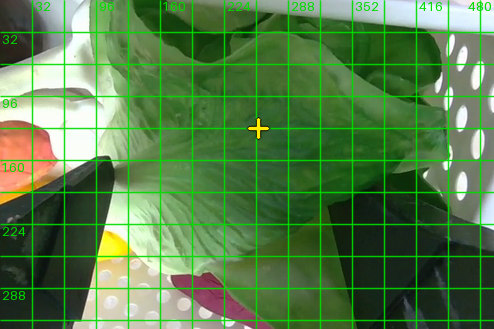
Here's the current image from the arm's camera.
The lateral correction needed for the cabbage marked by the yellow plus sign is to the right.
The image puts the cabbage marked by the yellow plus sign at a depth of 9.8 centimeters.
